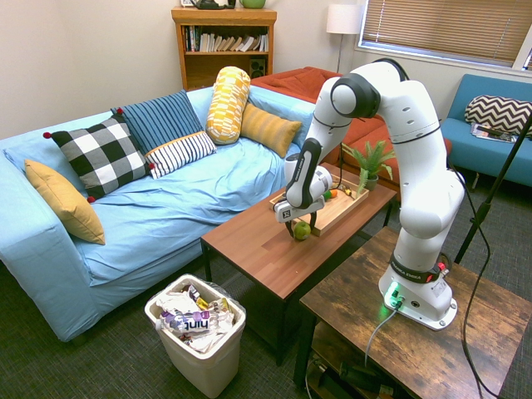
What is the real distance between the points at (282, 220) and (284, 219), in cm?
1.0
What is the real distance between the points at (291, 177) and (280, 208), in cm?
13.2
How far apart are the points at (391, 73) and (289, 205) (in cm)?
58.4
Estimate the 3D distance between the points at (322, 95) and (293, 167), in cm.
29.3
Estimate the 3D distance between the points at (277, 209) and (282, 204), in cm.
2.6
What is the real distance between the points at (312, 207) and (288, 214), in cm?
10.4
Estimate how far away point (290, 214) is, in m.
1.252
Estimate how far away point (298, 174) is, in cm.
102.9
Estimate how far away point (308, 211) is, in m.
1.278
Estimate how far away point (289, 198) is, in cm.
108.6
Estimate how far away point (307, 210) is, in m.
1.273
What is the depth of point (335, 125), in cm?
92.7
